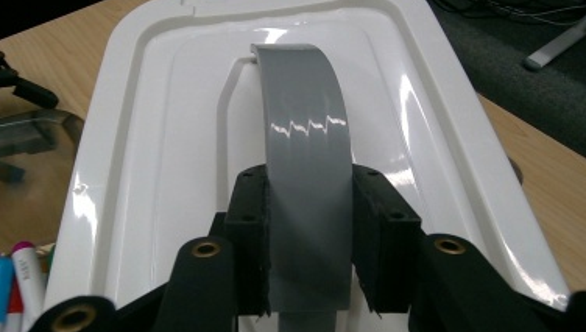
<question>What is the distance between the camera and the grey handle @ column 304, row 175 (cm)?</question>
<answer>10 centimeters</answer>
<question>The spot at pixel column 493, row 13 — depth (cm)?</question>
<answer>150 centimeters</answer>
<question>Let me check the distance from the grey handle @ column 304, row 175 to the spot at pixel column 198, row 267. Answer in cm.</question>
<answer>4 centimeters</answer>
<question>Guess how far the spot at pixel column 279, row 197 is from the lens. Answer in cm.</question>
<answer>10 centimeters</answer>
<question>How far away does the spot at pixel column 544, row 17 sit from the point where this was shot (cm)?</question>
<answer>147 centimeters</answer>
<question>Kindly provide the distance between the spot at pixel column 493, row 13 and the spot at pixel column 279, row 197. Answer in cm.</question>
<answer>179 centimeters</answer>
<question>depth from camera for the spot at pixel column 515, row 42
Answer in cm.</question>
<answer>140 centimeters</answer>
